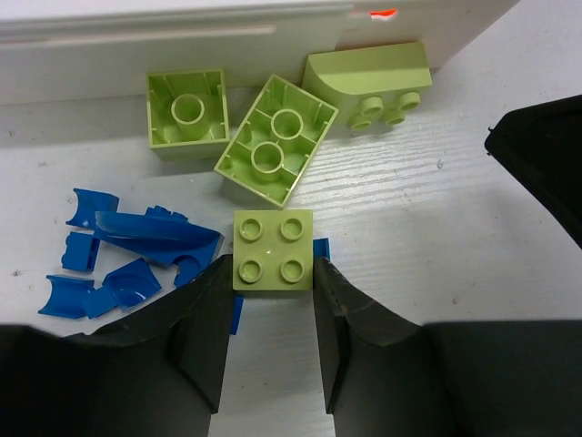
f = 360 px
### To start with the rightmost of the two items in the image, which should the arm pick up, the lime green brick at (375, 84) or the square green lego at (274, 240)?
the lime green brick

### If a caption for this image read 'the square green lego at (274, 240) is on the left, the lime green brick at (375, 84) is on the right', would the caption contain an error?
no

